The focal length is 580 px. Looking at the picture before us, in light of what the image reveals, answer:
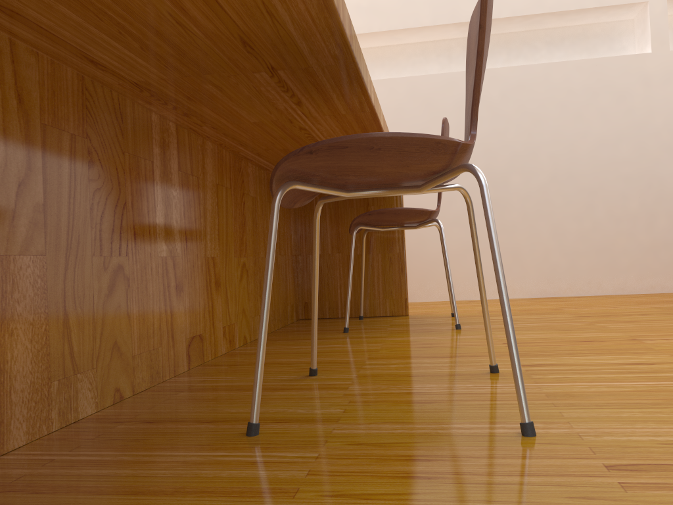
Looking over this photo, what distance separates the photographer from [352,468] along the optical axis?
2.10 ft

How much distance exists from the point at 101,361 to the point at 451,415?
58 cm

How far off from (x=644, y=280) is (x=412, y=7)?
1.86 metres

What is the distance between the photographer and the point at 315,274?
3.77 ft

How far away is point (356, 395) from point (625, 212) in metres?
2.45

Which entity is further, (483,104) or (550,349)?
(483,104)

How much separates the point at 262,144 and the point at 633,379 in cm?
105

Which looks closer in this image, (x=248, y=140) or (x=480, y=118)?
(x=248, y=140)

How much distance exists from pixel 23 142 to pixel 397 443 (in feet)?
2.14

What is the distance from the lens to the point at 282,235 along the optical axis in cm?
222

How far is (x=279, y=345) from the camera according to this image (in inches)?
65.4

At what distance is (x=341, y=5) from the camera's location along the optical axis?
806 mm

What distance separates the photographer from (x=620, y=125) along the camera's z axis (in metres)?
2.95

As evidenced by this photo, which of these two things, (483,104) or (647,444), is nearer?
(647,444)

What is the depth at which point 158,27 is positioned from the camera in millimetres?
791

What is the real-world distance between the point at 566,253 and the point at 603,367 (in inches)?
78.1

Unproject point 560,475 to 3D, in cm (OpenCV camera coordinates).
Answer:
(23, 23, 59)

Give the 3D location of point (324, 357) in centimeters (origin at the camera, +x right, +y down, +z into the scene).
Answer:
(-3, 25, 141)

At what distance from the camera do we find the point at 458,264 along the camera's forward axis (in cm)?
307

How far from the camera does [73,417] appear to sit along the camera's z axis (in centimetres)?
90

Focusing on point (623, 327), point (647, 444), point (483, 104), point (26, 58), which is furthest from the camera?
point (483, 104)

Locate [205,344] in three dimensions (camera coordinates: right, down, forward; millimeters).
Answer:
(-320, 225, 1423)

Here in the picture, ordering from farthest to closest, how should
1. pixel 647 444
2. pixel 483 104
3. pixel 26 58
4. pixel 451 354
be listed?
pixel 483 104
pixel 451 354
pixel 26 58
pixel 647 444
